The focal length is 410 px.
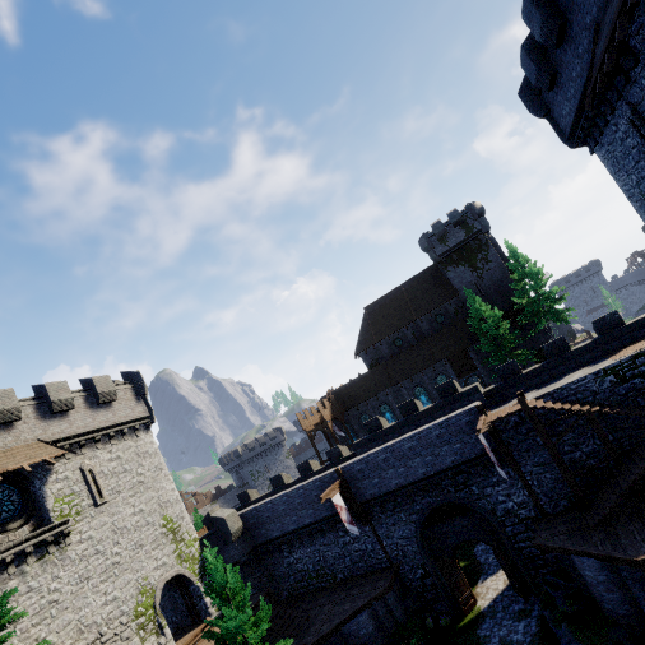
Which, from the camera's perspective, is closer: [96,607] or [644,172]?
[644,172]

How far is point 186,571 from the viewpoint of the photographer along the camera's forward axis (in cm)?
2479

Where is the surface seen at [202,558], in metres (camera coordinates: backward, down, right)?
(-26.28, 16.06, -8.14)

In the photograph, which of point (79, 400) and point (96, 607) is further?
point (79, 400)

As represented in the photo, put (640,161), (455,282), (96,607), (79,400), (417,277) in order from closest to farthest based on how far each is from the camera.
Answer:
(640,161), (96,607), (79,400), (455,282), (417,277)

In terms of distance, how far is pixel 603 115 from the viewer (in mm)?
16200

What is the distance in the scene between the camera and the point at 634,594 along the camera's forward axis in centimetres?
1588

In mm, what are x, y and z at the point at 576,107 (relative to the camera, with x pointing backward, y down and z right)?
(-16854, -8321, 9970)

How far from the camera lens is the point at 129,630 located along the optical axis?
66.9ft

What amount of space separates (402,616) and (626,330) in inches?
831

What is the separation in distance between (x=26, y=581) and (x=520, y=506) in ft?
84.1

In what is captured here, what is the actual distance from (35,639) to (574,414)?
28.4 m

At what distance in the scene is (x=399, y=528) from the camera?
987 inches

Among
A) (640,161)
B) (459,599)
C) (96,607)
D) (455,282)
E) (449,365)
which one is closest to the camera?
(640,161)

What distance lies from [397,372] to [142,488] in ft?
108

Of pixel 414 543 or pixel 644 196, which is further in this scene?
pixel 414 543

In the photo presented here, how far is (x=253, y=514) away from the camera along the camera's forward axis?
29.0 metres

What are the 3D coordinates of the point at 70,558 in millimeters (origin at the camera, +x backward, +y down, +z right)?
(-20295, 12450, -13198)

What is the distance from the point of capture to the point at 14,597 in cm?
1769

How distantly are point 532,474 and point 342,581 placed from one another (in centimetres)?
1447

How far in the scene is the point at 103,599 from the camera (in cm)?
2042

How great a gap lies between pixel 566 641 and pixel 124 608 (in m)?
21.9

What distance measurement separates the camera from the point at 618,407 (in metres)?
19.9
